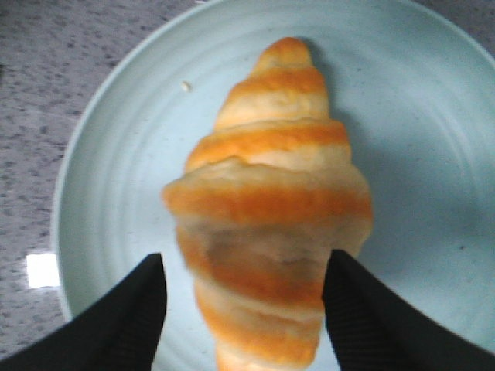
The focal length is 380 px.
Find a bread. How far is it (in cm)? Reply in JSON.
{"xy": [271, 195], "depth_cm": 13.0}
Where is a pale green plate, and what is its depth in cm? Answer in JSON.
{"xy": [411, 83], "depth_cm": 16.9}
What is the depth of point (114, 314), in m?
0.079
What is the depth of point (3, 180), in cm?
18.4
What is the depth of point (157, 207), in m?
0.178
